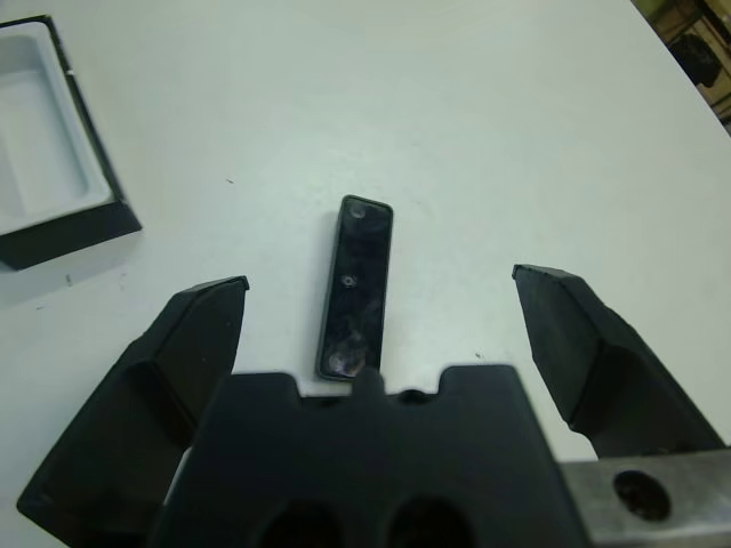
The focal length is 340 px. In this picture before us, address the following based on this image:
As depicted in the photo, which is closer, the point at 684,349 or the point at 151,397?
the point at 151,397

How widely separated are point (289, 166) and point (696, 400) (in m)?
0.292

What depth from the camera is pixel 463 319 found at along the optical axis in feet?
0.601

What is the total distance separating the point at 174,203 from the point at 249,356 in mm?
79

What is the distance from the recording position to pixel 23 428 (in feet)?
0.381

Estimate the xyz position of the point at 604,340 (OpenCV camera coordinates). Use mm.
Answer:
(49, 10, 73)

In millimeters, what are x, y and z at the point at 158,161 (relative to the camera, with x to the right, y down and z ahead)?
(-103, -62, 158)

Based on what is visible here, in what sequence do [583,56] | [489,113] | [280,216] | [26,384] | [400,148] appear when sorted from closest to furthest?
[26,384], [280,216], [400,148], [489,113], [583,56]

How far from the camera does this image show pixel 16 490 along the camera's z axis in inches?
4.34

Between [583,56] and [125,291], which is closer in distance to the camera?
[125,291]

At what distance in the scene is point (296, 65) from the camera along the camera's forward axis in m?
0.199

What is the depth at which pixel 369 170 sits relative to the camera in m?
0.193

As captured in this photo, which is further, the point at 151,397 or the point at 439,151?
the point at 439,151

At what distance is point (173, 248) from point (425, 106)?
17.3 cm

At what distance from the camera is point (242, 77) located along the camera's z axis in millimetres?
186

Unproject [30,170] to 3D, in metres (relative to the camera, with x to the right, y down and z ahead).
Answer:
(-0.147, -0.052, 0.139)

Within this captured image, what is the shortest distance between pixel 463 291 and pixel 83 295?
173mm

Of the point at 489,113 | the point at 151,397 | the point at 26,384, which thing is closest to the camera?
the point at 151,397

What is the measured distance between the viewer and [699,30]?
1452 millimetres

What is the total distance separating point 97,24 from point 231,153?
101 mm

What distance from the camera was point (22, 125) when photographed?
142mm

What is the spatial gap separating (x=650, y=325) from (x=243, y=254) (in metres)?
0.256

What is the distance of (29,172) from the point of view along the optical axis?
13.9cm
